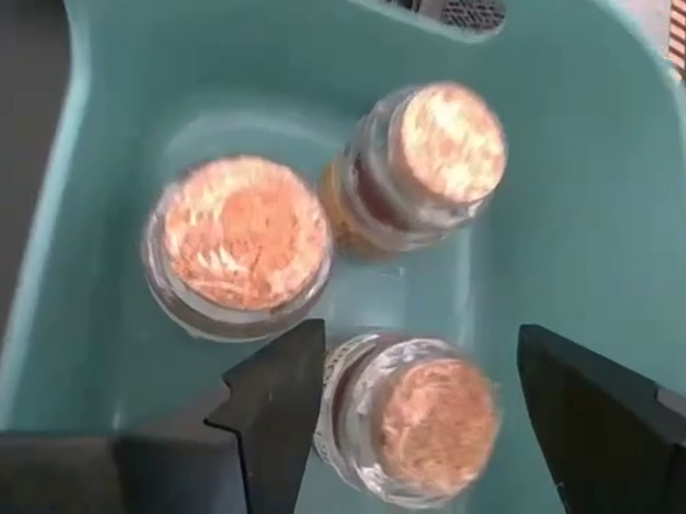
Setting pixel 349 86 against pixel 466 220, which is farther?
pixel 349 86

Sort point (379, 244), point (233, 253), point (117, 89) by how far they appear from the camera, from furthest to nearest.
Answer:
1. point (379, 244)
2. point (117, 89)
3. point (233, 253)

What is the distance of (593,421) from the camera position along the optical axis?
0.241 ft

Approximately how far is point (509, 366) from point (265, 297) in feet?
0.340

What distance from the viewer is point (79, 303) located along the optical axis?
0.115 metres

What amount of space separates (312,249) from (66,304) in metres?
0.056

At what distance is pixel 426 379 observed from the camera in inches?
4.01

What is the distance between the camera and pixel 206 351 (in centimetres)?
14.5

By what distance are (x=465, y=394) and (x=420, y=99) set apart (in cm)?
7.0

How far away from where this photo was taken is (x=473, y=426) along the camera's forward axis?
10.3cm

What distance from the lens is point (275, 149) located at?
16.2 cm

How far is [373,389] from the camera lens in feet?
0.341

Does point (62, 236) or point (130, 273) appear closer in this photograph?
point (62, 236)

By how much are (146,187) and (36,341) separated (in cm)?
6.5

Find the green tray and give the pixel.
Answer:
[623,214]

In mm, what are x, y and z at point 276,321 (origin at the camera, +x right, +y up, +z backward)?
(-13, -13, -95)

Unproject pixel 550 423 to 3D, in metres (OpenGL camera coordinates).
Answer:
(0.041, -0.033, -0.087)

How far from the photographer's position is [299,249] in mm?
94
